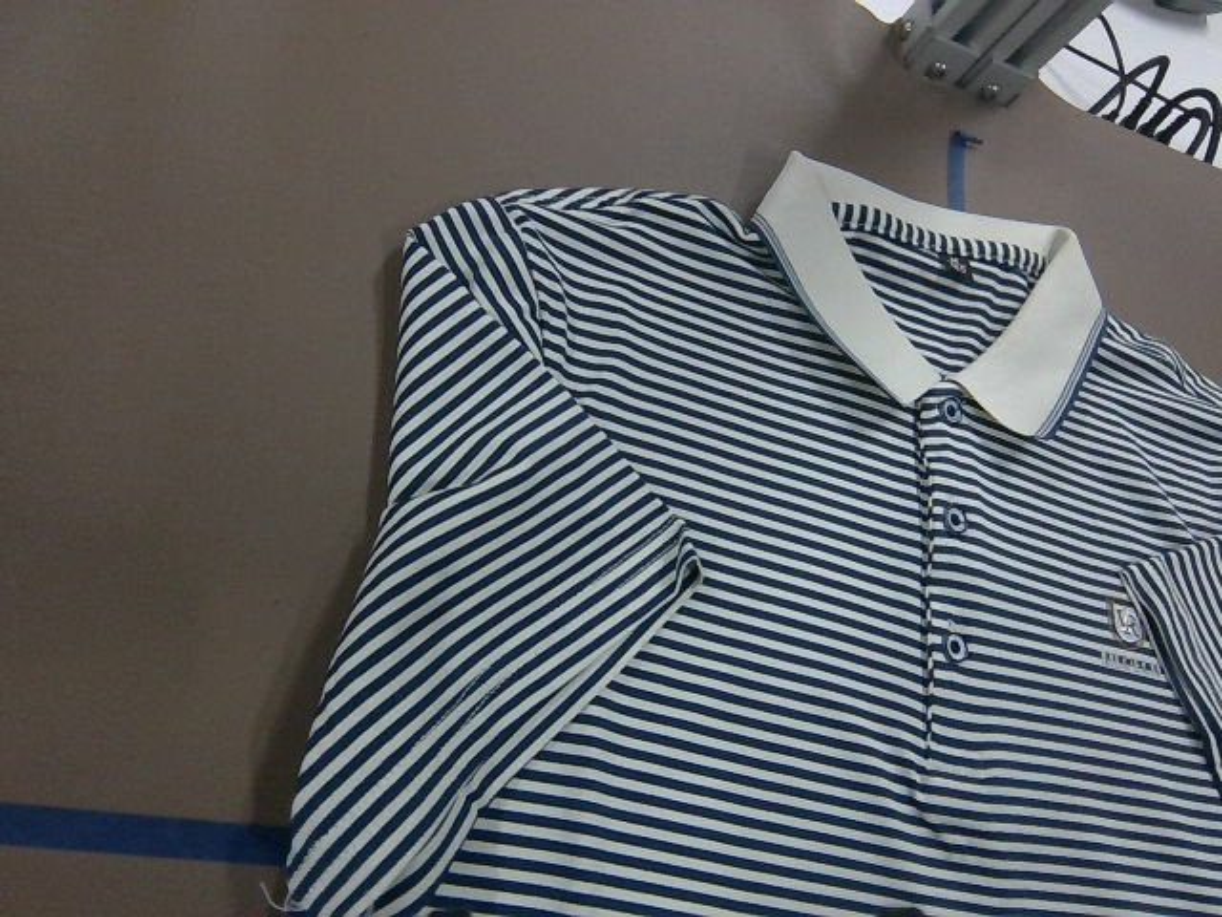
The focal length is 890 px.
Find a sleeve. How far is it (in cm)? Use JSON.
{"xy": [527, 562], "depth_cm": 28.8}
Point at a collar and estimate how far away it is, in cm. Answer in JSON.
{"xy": [1024, 381], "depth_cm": 39.3}
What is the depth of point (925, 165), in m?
0.432
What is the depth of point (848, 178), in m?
0.390
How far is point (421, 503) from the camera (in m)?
0.282
